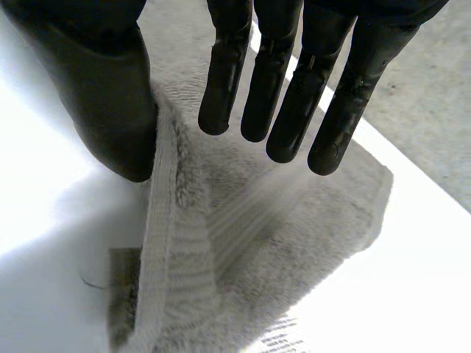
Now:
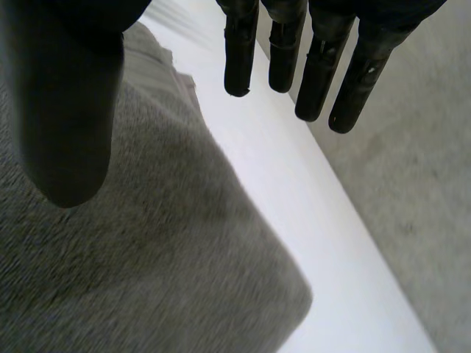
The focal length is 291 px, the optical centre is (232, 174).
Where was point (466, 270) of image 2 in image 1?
[459, 104]
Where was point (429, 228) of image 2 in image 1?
[411, 78]
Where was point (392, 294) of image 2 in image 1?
[392, 154]
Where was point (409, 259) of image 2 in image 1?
[401, 118]
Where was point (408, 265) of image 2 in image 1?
[402, 125]
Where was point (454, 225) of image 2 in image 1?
[436, 64]
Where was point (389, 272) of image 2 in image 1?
[385, 138]
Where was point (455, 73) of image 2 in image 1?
out of view
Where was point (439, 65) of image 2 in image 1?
out of view
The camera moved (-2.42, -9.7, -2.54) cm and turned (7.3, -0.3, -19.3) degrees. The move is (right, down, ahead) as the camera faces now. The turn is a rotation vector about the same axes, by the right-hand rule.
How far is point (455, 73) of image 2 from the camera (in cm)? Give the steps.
Match in image 1: out of view, so can't triangulate
Estimated depth ~ 54.5 cm
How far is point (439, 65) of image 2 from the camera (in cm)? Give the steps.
Match in image 1: out of view, so can't triangulate
Estimated depth ~ 56.0 cm
